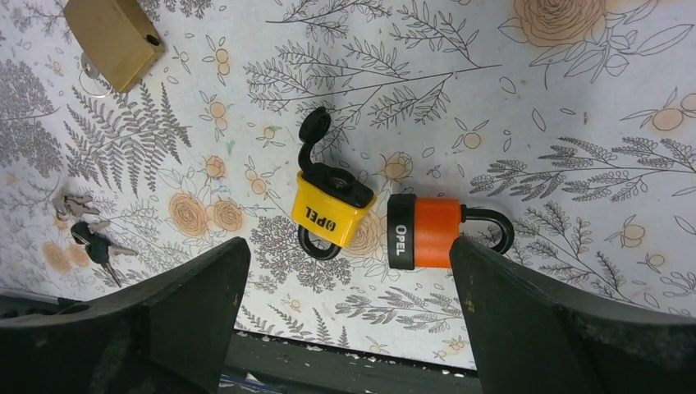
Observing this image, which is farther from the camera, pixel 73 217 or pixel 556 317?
pixel 73 217

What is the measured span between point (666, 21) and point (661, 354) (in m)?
0.176

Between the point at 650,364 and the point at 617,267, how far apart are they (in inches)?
7.17

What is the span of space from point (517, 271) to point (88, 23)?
0.302 metres

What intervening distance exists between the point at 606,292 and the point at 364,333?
16.5 centimetres

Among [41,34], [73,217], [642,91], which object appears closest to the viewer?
[642,91]

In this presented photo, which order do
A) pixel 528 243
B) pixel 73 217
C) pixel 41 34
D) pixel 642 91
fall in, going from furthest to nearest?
pixel 73 217 → pixel 41 34 → pixel 528 243 → pixel 642 91

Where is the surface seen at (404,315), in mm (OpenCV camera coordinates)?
(39, 84, 259)

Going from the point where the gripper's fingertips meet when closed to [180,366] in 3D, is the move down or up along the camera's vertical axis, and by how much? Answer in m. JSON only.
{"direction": "down", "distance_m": 0.024}

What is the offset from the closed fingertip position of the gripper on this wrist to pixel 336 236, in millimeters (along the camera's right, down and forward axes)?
(-9, 4, 74)

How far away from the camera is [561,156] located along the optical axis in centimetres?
18.9

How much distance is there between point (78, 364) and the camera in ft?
0.189

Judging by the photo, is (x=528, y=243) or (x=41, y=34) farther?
(x=41, y=34)

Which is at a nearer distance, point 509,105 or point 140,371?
point 140,371

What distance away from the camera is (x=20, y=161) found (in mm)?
348

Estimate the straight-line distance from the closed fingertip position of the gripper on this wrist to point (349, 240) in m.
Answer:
0.077

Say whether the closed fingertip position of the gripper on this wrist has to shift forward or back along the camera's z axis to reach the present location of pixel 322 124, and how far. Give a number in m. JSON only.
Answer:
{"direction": "forward", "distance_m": 0.063}

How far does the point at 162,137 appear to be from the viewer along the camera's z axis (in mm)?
276

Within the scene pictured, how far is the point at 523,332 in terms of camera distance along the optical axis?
8.7 centimetres

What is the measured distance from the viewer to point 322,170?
22.3 centimetres

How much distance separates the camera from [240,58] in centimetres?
23.1

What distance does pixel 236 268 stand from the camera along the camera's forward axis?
13.4 cm

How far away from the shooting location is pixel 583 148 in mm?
184

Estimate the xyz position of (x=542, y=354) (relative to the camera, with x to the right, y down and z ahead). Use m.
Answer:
(0.043, 0.034, 0.079)

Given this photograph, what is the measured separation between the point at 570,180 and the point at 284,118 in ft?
0.574

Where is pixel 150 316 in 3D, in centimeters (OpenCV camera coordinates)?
(-4.4, 2.5, 7.8)

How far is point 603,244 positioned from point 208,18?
0.276m
